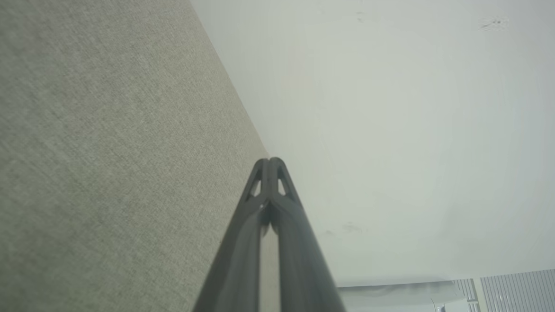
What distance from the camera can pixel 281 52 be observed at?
0.53 metres

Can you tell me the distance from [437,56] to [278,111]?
391 millimetres

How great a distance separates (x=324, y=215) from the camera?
34.92 inches

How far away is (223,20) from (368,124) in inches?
17.38

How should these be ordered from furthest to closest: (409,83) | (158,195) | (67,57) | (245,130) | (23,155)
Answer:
(409,83)
(245,130)
(158,195)
(67,57)
(23,155)

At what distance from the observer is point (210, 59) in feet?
1.09

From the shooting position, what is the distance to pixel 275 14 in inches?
18.92

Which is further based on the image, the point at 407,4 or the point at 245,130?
the point at 407,4

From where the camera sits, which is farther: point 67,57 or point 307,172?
point 307,172

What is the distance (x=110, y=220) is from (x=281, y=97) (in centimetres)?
50.2

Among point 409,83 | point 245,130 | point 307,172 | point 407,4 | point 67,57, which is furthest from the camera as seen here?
point 307,172

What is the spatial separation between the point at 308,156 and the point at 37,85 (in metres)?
0.63

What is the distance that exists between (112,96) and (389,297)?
1.46 m

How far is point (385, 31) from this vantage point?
48.4 centimetres

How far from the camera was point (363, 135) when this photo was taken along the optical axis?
2.134 feet

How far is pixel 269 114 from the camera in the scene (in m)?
0.63

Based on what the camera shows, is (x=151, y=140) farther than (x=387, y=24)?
No

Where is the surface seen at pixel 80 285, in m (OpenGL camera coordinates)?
(-0.108, -0.071, -0.125)

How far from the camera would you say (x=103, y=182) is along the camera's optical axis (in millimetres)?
146

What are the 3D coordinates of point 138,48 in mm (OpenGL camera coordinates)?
(-121, 93, -196)

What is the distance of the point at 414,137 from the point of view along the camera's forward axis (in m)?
0.65

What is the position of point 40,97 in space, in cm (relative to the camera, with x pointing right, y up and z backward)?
(-13.0, 3.2, -12.2)

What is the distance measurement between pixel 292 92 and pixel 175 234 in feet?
1.54
